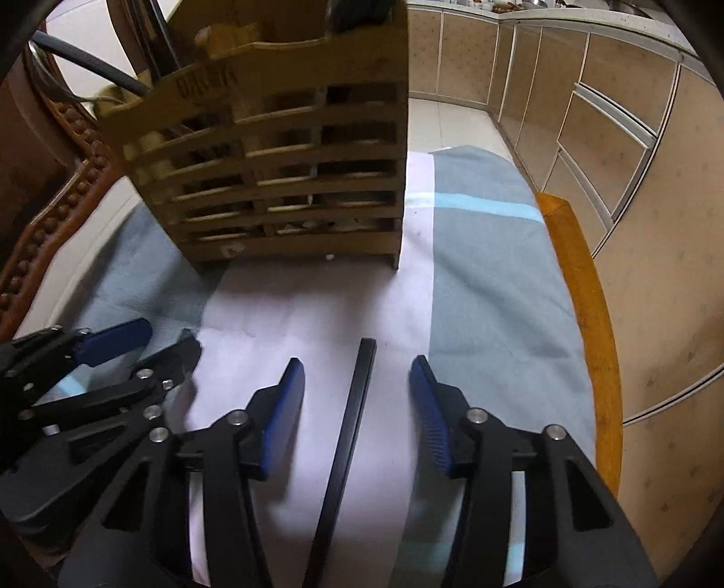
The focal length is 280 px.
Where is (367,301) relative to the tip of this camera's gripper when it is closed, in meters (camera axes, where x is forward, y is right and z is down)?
(0.016, 0.003, -0.033)

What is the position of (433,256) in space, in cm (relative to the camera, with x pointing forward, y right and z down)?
(15.7, 4.3, -2.2)

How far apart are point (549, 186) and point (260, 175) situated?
98.4 cm

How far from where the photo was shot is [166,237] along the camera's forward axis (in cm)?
19.4

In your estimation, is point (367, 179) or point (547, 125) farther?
point (547, 125)

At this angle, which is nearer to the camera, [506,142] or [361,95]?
[361,95]

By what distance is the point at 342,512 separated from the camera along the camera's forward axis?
87 millimetres

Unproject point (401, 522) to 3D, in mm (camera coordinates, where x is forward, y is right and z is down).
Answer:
(83, 17, 92)

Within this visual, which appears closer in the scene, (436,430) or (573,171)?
(436,430)

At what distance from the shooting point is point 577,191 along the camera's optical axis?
557mm

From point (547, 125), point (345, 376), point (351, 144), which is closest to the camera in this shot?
point (351, 144)

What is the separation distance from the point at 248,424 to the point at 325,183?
3.83 inches

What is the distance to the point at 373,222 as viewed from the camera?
0.447 ft

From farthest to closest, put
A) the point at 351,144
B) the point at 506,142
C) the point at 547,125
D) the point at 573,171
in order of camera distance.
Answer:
the point at 506,142 → the point at 547,125 → the point at 573,171 → the point at 351,144

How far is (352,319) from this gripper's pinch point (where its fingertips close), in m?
0.026

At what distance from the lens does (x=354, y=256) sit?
0.163m

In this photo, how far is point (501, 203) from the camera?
17.5 centimetres

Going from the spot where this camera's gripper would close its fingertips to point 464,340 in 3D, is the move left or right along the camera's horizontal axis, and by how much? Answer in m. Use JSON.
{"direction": "right", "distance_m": 0.050}

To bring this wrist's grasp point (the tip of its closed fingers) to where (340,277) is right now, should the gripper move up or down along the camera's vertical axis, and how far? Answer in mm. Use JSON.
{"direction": "up", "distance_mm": 46}

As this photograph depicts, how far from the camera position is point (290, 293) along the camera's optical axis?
15.2 centimetres

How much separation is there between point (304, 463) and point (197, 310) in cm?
11.0

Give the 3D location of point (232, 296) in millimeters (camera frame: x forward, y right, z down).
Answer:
(154, -75, 2)

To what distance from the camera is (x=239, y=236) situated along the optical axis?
14.4 cm

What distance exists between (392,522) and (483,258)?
0.473 ft

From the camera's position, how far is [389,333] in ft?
0.440

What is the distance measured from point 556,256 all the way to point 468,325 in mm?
86
